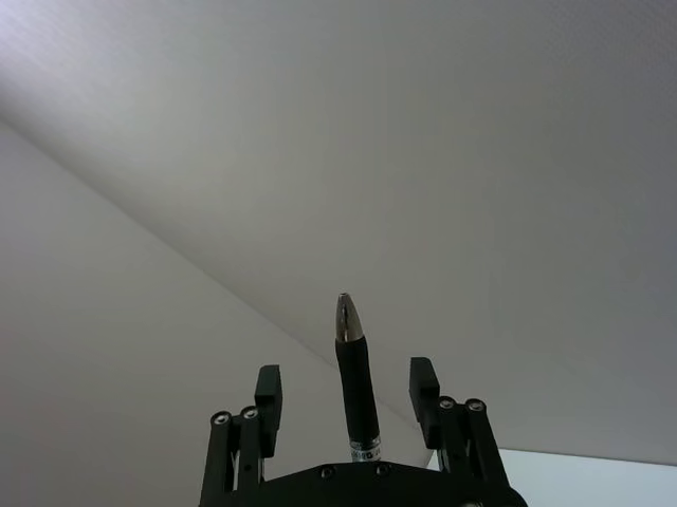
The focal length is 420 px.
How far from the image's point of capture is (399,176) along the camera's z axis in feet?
1.037

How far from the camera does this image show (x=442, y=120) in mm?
256

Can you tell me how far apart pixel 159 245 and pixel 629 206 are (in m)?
0.764

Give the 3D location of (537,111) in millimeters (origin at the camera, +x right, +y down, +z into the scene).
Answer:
(106, -75, 217)

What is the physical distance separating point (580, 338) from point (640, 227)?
0.134m

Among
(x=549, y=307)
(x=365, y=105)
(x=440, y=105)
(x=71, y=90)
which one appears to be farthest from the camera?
(x=71, y=90)

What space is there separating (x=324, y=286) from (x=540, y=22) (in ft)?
1.315

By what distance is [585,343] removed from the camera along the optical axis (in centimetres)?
33.8

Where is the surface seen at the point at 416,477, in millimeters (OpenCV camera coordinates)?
(21, 59, 108)

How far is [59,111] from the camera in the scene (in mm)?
606

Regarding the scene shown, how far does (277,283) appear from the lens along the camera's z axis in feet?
2.067

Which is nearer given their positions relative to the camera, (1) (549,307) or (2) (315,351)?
(1) (549,307)

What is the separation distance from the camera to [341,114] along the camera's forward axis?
30.0 cm

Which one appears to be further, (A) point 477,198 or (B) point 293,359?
(B) point 293,359

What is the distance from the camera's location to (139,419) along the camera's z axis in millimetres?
689

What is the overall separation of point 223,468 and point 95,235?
780 mm

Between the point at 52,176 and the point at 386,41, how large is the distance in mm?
797

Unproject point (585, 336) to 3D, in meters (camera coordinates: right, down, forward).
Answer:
(0.199, 0.066, 0.330)

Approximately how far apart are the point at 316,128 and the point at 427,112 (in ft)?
0.330

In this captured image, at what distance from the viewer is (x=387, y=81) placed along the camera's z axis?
0.839 feet

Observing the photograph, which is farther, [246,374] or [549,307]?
[246,374]

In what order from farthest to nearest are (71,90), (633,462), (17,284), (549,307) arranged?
(17,284) > (71,90) > (633,462) > (549,307)

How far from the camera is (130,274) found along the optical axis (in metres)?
0.767
